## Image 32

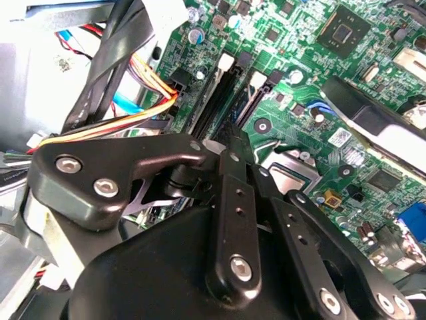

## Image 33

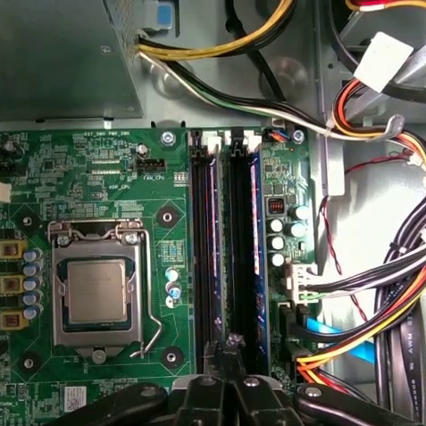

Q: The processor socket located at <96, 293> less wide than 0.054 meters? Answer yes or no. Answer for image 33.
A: yes
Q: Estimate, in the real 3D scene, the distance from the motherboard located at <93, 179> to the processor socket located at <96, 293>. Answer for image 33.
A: 0.061 meters
